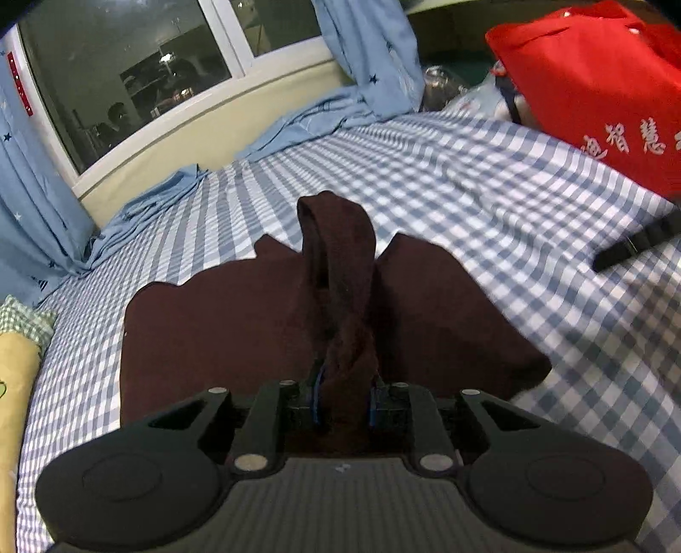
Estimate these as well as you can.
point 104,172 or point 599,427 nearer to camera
Point 599,427.
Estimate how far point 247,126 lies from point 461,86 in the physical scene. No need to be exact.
About 76 centimeters.
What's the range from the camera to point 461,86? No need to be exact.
About 78 centimeters.
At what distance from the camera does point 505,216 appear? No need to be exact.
About 33 centimeters.
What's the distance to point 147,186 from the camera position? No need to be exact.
About 98 centimeters.
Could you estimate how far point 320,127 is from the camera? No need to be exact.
About 90 centimeters.
